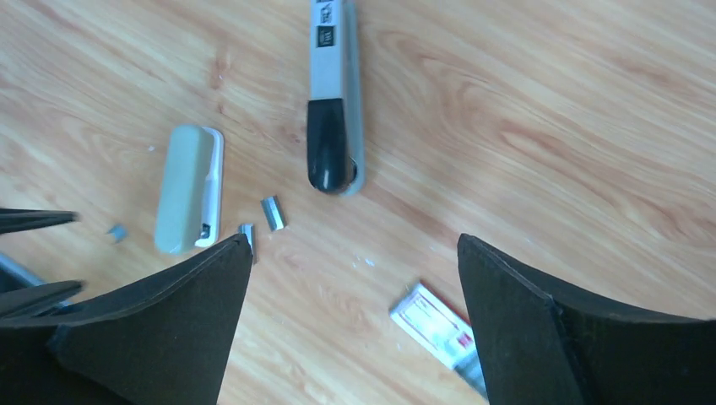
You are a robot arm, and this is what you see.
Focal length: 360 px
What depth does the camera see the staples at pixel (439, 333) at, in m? Maybe 0.293 m.
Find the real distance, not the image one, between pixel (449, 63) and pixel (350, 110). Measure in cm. Roughly 8.4 cm in a straight line.
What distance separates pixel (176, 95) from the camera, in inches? I'd say 12.7 in.
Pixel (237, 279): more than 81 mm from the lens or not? yes
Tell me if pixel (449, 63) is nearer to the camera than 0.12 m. no
